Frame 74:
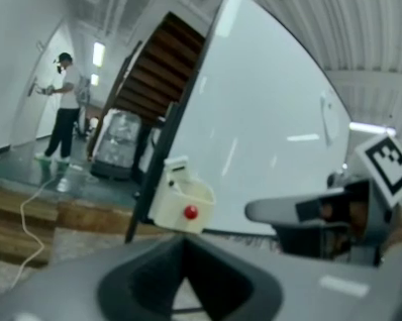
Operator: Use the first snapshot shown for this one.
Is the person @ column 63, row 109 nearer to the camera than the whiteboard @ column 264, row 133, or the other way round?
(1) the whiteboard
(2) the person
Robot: (1) the whiteboard
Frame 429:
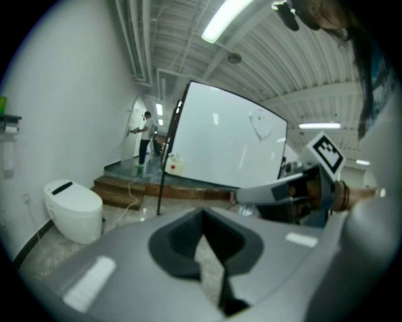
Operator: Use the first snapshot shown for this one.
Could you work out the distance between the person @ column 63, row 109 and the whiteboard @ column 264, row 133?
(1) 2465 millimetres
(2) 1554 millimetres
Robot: (1) 2465 millimetres
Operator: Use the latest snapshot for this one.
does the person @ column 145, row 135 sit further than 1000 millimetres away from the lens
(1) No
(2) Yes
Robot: (2) Yes
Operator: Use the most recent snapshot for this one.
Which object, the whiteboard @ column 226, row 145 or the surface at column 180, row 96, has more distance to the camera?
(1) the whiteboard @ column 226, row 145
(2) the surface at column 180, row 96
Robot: (2) the surface at column 180, row 96
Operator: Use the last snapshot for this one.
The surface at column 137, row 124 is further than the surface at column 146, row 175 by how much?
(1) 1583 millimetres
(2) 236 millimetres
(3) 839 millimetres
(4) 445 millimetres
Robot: (3) 839 millimetres
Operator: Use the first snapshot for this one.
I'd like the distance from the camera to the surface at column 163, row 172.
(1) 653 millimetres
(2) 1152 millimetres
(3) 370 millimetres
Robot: (3) 370 millimetres
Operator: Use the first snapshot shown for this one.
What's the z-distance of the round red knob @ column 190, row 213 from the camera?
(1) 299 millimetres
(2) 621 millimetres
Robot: (1) 299 millimetres
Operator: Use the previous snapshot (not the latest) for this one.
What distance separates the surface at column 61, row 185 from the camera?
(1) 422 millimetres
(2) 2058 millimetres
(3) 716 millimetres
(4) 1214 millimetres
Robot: (4) 1214 millimetres
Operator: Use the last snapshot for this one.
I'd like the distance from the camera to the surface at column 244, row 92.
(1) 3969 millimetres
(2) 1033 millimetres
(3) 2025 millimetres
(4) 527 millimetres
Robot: (3) 2025 millimetres
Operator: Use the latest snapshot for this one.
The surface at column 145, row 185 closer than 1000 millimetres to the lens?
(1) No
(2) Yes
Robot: (1) No
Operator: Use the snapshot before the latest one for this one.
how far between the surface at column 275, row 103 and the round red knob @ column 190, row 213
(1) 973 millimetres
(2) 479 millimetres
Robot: (2) 479 millimetres
